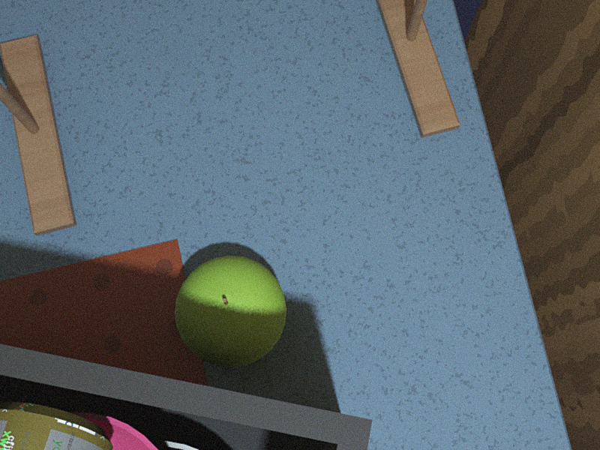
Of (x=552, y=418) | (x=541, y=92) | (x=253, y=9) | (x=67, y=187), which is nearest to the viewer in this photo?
(x=552, y=418)

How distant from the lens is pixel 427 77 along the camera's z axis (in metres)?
0.582

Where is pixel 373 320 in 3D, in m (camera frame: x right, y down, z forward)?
(0.054, 0.069, 0.546)

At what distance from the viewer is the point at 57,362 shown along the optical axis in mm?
319

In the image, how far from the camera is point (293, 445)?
1.701 ft

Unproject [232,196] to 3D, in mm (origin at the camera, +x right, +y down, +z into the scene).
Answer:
(-51, -22, 570)

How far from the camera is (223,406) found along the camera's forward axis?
0.314m

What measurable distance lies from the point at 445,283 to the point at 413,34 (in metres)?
0.193

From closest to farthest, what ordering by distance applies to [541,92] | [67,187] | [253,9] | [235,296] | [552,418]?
[235,296] < [552,418] < [67,187] < [253,9] < [541,92]

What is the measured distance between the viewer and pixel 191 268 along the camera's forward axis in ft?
1.823

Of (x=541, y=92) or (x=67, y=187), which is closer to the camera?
(x=67, y=187)

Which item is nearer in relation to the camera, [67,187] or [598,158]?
[67,187]

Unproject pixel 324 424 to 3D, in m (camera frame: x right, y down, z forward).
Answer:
(0.010, 0.083, 0.312)

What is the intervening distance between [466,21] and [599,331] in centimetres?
86.0

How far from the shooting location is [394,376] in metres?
0.535

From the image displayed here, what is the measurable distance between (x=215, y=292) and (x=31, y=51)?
26.1cm

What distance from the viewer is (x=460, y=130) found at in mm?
584

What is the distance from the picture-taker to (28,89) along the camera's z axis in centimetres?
58.0

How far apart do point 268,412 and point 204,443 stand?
0.224 meters

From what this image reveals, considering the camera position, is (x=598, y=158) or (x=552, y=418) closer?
(x=552, y=418)

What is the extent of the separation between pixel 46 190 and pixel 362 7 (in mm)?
289

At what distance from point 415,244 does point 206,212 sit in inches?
6.23

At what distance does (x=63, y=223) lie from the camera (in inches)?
21.77
